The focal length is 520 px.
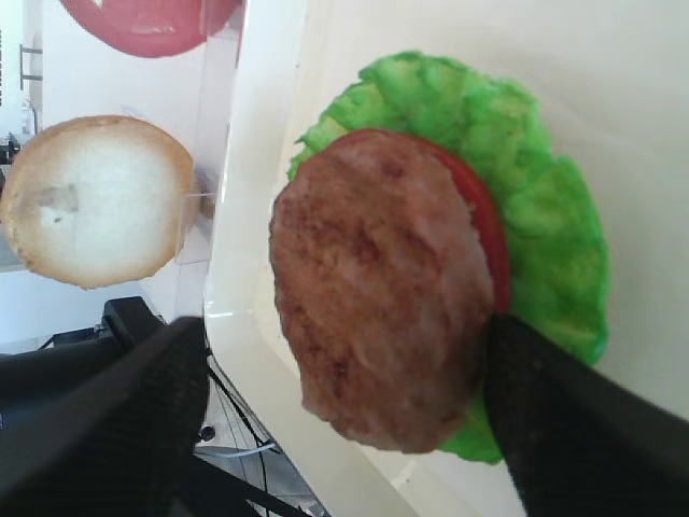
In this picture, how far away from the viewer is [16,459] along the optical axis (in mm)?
64

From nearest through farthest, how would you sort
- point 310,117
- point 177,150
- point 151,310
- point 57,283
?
point 310,117 < point 177,150 < point 151,310 < point 57,283

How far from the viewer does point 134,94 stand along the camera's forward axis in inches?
15.20

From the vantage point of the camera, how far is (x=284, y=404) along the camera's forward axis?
247mm

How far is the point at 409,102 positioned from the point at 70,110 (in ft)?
1.550

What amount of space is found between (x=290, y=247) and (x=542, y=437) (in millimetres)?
83

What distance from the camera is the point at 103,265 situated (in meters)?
0.283

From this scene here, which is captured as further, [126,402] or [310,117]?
[310,117]

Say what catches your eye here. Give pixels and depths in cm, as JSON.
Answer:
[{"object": "patty", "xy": [378, 312], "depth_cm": 12.4}, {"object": "tomato slice", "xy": [486, 220], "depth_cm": 13.4}]

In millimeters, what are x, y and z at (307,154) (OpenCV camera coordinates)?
(-15, -32, 191)

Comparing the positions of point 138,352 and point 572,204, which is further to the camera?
point 572,204

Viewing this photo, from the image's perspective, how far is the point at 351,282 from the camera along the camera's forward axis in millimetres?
130

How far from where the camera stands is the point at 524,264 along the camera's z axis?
132mm

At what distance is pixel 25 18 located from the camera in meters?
2.493

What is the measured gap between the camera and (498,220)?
0.136 m

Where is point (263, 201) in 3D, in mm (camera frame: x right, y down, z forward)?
(-41, -19, 257)

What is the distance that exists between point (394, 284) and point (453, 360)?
0.070ft

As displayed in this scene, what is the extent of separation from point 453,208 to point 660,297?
0.055m
